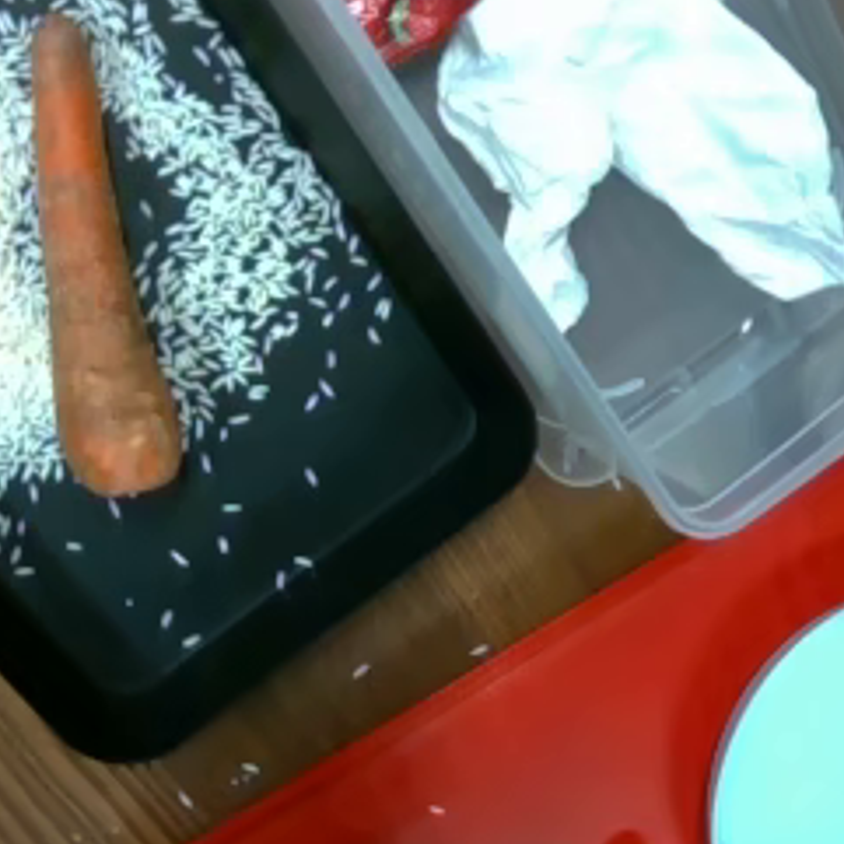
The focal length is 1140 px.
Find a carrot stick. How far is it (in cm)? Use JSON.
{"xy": [117, 439], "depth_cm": 34.3}
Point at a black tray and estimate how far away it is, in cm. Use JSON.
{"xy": [422, 450], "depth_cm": 41.5}
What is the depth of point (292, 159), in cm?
37.9
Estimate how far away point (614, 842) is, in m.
0.48
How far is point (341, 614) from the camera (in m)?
0.41
